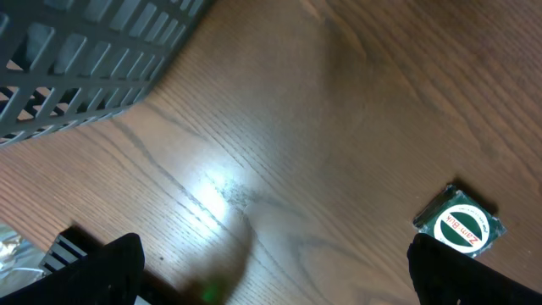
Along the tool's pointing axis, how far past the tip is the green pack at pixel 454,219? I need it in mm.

To be level with the green pack at pixel 454,219, the gripper must still advance 159 millimetres.

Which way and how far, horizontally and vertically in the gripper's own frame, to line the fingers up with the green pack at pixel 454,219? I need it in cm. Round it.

Aligning the claw with the green pack at pixel 454,219 in the end effector's frame takes 19 centimetres right and 12 centimetres down.

